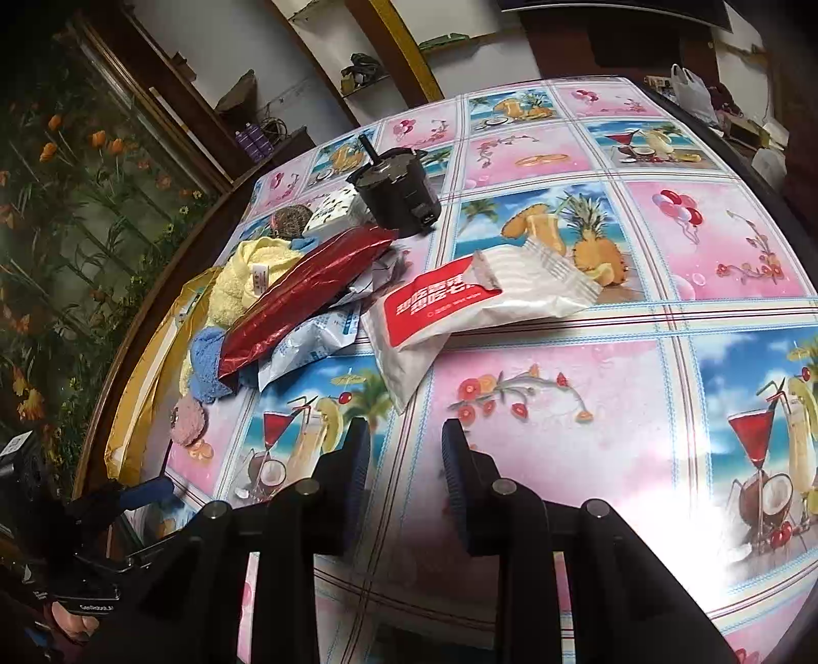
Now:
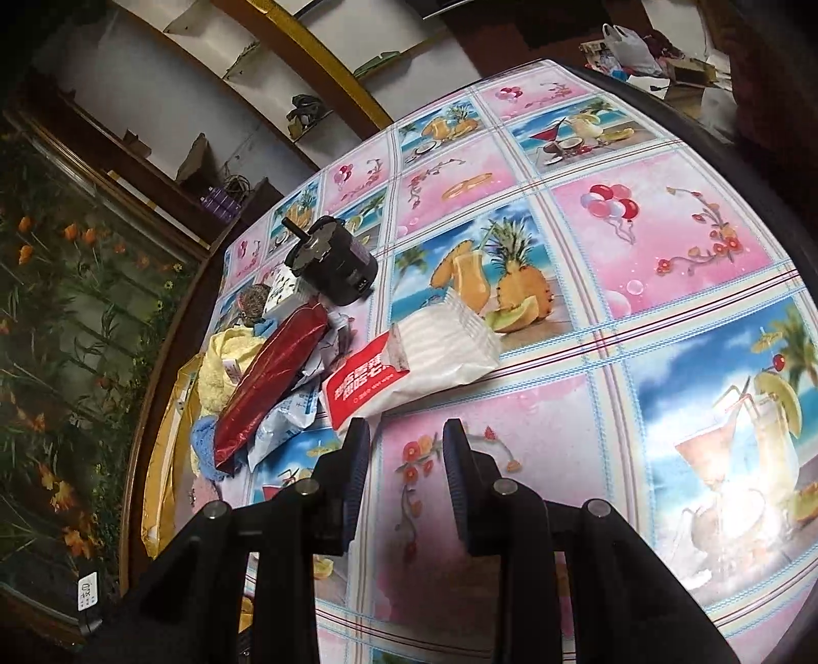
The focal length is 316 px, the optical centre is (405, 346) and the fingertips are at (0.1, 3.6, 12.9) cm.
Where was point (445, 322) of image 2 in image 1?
[530, 262]
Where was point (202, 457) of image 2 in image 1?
[199, 370]
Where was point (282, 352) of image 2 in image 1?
[334, 260]
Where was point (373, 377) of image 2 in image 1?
[455, 294]
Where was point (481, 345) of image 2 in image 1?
[571, 287]
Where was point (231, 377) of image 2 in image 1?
[256, 286]
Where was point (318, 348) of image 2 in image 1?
[372, 268]
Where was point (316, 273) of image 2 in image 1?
[381, 196]
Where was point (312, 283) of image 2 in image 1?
[371, 208]
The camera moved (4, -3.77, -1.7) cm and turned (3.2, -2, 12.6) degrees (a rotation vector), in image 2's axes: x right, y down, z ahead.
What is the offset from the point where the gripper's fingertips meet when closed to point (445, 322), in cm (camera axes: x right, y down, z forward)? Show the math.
Match in image 1: (530, 262)
Lens distortion: too large to triangulate
Estimated depth ≈ 16.4 cm
Right of the camera = (x - centre x) · depth / focal length = (445 - 405) · 16.4 / 316 = 2.1 cm
Down from the camera = (y - centre y) · depth / focal length = (322 - 346) · 16.4 / 316 = -1.2 cm
From the fingertips = (right, down, depth) - fingertips = (2.1, -1.2, 16.4) - (0.1, 3.6, 12.9) = (2.0, -4.8, 3.5) cm
Between the fingers? no
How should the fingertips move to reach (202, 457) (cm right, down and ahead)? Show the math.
Match in image 1: (199, 370)
Lens distortion: too large to triangulate
Estimated depth ≈ 23.9 cm
Right of the camera ≈ -19.1 cm
Down from the camera ≈ 10.6 cm
From the fingertips = (right, down, depth) - fingertips = (-19.1, 10.6, 23.9) - (0.1, 3.6, 12.9) = (-19.2, 7.0, 11.0) cm
Between the fingers? no
